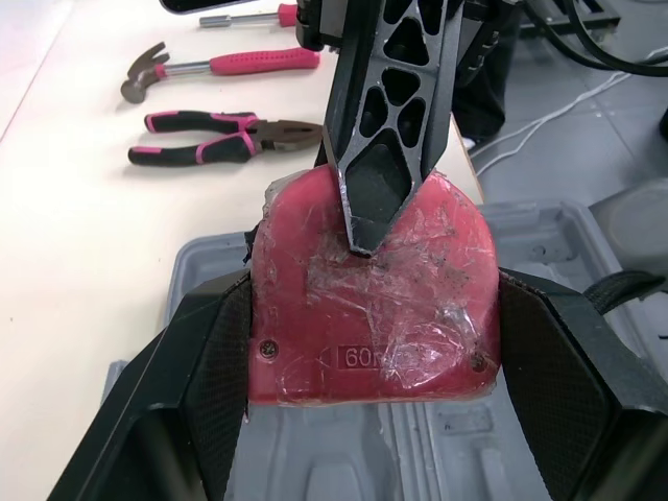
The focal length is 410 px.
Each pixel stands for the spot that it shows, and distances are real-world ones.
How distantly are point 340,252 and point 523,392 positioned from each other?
48 mm

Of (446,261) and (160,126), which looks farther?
(160,126)

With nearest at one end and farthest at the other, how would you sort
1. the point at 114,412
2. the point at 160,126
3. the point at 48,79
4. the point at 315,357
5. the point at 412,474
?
1. the point at 114,412
2. the point at 315,357
3. the point at 412,474
4. the point at 160,126
5. the point at 48,79

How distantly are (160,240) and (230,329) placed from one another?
8.95 inches

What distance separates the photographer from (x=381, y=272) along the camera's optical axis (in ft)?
0.30

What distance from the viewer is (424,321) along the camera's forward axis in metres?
0.09

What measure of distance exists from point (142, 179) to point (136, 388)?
297 millimetres

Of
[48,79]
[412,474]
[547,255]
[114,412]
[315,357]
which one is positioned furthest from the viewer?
[48,79]

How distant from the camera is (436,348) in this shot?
0.09 metres

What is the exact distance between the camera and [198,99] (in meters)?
0.37

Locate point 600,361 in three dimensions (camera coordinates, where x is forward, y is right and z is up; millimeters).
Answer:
(61, 40, -17)

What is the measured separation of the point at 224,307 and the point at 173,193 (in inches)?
10.03

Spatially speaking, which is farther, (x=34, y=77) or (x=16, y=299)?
(x=34, y=77)

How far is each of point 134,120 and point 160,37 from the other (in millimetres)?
138

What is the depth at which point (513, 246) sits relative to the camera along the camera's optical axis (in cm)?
24.5

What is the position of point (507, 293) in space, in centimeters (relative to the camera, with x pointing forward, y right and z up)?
(9.0, 3.8, -1.0)

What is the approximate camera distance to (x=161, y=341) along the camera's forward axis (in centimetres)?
6.7

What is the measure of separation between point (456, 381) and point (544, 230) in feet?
0.64

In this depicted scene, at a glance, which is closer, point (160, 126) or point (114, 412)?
point (114, 412)

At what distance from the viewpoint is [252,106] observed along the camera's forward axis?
0.35 metres

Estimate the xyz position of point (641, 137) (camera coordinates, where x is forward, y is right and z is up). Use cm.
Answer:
(112.8, 85.5, 30.6)

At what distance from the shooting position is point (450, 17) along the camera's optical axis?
0.298 feet

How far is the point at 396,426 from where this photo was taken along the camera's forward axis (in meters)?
0.19
